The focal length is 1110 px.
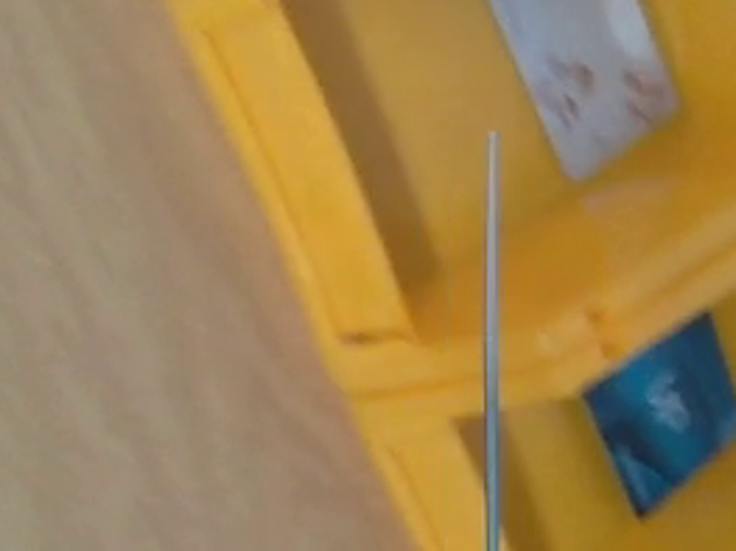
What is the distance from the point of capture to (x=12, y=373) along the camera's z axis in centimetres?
29.8

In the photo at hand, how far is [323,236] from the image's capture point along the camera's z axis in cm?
29.0

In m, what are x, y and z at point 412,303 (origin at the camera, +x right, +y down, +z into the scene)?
(0.014, 0.008, 0.326)

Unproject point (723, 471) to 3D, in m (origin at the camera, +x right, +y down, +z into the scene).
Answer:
(0.131, 0.072, 0.392)

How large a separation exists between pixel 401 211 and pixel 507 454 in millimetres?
90

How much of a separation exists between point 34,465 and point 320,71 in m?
0.135

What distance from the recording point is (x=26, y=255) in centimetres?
29.6

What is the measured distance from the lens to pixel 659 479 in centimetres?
38.6

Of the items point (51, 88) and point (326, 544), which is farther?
point (326, 544)

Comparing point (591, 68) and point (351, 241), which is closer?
point (351, 241)

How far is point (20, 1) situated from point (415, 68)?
11.3cm

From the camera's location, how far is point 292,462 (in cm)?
33.6

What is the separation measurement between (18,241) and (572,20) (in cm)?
18.4

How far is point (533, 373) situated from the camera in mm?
279

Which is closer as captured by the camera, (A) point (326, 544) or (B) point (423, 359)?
(B) point (423, 359)

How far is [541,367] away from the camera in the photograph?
278 millimetres

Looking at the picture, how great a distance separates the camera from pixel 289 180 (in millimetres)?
286

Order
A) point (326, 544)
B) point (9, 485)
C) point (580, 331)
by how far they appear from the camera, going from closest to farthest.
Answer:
point (580, 331) → point (9, 485) → point (326, 544)

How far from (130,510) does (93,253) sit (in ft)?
0.241

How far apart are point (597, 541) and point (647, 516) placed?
0.021m

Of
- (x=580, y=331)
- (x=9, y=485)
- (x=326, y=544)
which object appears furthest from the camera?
(x=326, y=544)

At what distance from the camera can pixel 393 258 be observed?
1.114 ft

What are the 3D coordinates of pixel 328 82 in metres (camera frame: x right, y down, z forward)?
(-0.011, -0.056, 0.326)
